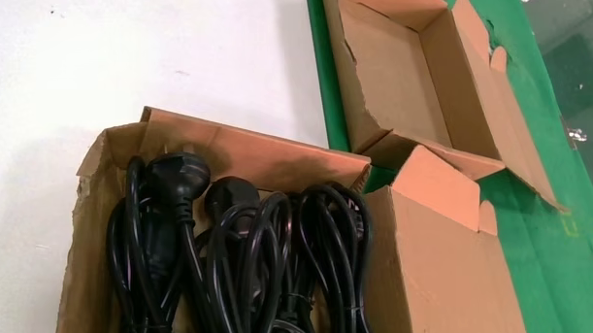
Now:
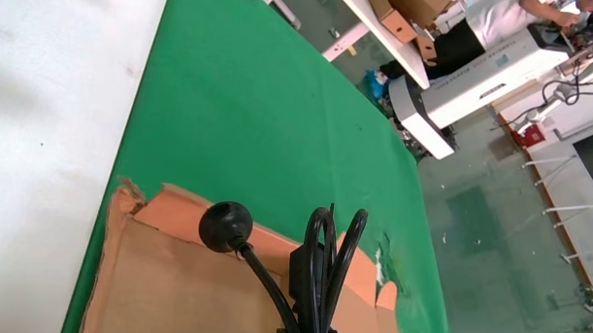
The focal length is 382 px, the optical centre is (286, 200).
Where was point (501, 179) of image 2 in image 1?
out of view
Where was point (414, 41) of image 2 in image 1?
out of view
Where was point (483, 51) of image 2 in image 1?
out of view
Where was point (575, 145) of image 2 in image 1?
out of view
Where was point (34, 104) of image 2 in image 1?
out of view
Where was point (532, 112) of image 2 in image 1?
out of view
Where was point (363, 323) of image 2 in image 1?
[484, 69]
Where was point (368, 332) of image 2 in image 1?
[488, 76]
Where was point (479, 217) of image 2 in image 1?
[581, 62]
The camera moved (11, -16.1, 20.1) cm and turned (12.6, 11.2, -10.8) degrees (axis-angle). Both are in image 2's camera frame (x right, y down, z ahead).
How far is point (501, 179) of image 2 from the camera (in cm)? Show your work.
In image 1: out of view, so can't triangulate
Depth by eye ≈ 544.3 cm
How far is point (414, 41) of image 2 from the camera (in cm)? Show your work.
In image 1: out of view, so can't triangulate
Depth by eye ≈ 128.9 cm
